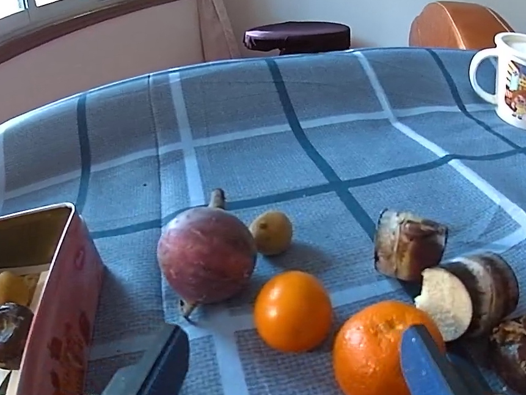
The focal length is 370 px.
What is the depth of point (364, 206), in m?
0.257
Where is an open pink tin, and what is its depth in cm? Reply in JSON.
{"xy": [58, 305], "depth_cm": 14.9}
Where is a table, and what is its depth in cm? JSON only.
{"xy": [365, 134], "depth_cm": 34.5}
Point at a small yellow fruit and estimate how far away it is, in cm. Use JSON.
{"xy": [9, 287], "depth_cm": 17.5}
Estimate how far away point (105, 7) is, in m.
1.260
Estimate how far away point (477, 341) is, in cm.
16.4
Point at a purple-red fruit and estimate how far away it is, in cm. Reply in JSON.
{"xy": [206, 263], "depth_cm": 16.5}
